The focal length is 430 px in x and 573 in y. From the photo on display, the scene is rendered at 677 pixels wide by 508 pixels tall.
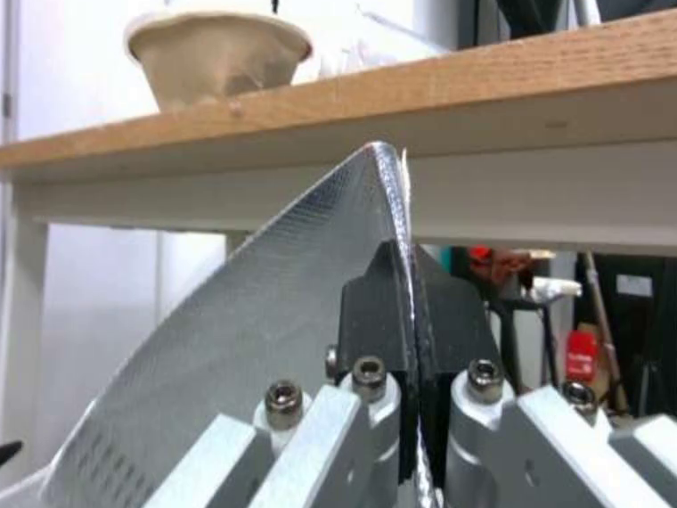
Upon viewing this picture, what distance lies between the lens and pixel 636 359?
231.4cm

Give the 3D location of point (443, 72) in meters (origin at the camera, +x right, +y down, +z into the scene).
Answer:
(0.053, -0.069, 0.216)

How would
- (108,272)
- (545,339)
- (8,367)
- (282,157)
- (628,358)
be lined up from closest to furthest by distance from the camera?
(282,157) → (8,367) → (545,339) → (108,272) → (628,358)

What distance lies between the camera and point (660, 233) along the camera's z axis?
239 mm

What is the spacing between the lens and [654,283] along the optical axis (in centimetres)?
227.1

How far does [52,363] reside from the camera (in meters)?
1.197

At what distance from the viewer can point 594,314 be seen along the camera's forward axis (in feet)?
8.034

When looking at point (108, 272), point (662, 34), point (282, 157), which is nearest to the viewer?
point (662, 34)

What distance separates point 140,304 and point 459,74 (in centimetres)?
134.8

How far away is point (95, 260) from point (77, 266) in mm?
48

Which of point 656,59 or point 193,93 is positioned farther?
point 193,93

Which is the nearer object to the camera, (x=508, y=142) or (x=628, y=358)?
(x=508, y=142)

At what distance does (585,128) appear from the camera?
0.229 m

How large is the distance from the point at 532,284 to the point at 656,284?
175.0 cm

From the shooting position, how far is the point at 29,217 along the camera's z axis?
73.9cm

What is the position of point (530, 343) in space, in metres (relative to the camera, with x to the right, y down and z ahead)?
(0.475, 0.166, 1.038)

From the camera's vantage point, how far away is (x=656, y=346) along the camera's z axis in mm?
2283

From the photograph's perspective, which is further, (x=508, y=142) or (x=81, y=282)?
(x=81, y=282)

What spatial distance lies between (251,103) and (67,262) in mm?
1139

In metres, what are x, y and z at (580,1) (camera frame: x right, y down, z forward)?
(0.687, -0.538, 1.176)

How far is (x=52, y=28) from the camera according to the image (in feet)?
3.786

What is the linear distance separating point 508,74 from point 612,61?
0.043 meters

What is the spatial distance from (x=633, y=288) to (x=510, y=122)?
8.647ft
